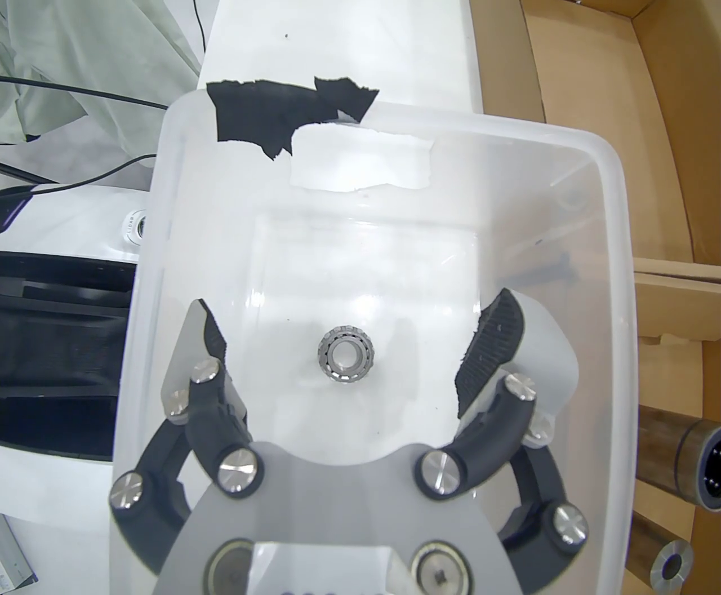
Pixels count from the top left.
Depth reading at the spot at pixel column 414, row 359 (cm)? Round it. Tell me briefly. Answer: It's 19 centimeters away.
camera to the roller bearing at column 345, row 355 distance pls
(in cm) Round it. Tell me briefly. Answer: It's about 18 centimeters away.
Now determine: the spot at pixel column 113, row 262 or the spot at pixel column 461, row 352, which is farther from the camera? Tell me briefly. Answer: Farther: the spot at pixel column 113, row 262
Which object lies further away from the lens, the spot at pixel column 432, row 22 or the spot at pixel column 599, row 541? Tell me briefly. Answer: That would be the spot at pixel column 432, row 22.
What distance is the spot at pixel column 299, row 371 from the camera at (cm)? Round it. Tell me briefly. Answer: 18 centimeters or so.
